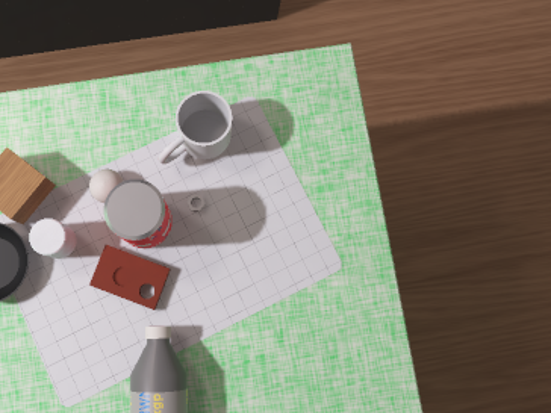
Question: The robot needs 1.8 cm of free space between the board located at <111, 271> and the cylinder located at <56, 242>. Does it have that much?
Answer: Yep

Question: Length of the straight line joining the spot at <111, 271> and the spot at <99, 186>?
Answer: 10.2 cm

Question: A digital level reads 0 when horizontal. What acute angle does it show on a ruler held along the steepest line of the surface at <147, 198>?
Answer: 1 degree

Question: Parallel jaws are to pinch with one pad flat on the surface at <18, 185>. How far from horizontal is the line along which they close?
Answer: 90 degrees

